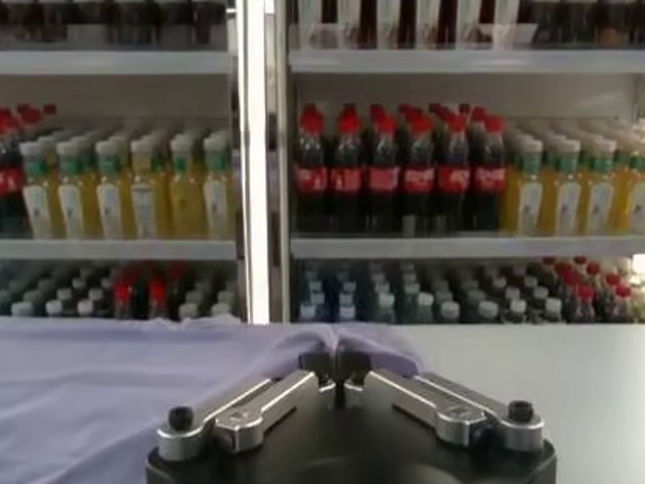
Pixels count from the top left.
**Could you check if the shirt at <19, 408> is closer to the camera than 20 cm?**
No.

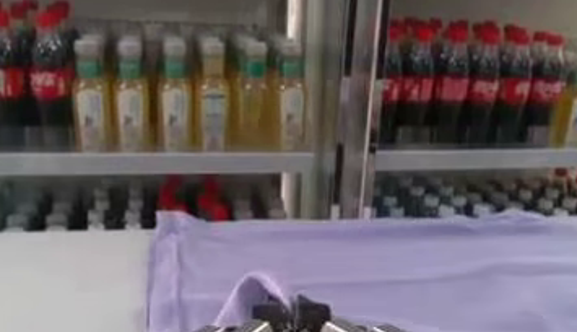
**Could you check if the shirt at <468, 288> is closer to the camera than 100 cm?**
Yes.

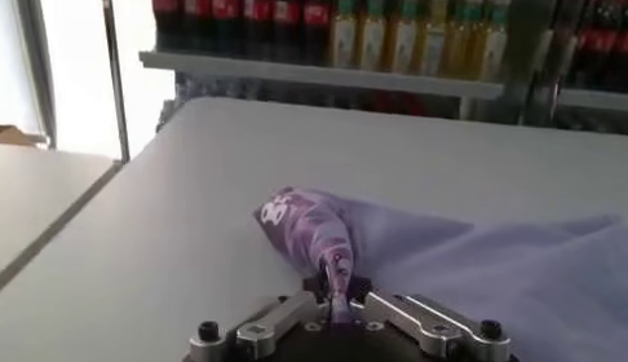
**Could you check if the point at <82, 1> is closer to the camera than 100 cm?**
No.

